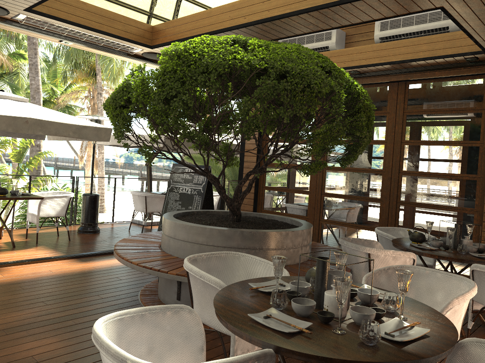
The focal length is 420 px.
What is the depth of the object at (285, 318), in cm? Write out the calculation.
Endpoints: (248, 314), (312, 324)
True span ≈ 28.2 cm
Span in the image = √((312 - 248)² + (324 - 314)²) = 65 px
Distance from the camera = focal length × true span / span in the image = 420 × 28.2 / 65 = 182.2 cm
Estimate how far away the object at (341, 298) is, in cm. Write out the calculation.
Endpoints: (343, 276), (341, 334)
True span ≈ 25.2 cm
Span in the image = √((343 - 341)² + (334 - 276)²) = 58 px
Distance from the camera = focal length × true span / span in the image = 420 × 25.2 / 58 = 182.5 cm
